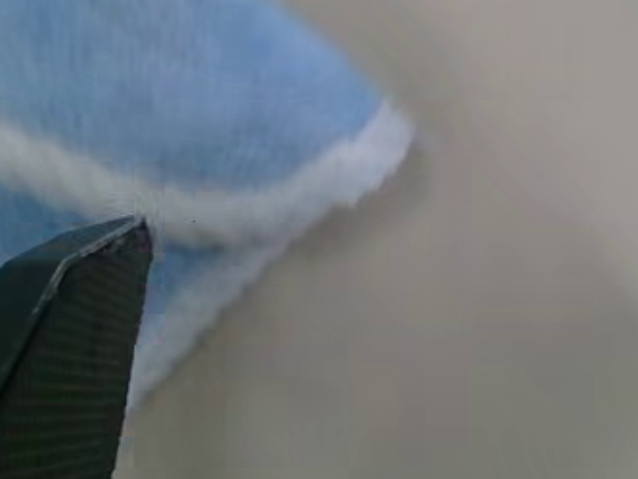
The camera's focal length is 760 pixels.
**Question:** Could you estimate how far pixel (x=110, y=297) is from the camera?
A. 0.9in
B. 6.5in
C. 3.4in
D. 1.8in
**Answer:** C.

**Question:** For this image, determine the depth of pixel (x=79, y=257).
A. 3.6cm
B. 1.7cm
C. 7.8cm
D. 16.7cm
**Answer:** C.

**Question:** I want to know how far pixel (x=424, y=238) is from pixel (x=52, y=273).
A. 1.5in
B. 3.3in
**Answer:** B.

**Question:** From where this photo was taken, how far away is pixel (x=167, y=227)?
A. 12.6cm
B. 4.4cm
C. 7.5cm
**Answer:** A.

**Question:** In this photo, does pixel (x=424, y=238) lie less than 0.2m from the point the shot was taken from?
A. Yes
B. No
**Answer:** A.

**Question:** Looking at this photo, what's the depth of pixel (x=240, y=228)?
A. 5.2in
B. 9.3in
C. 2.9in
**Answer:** A.

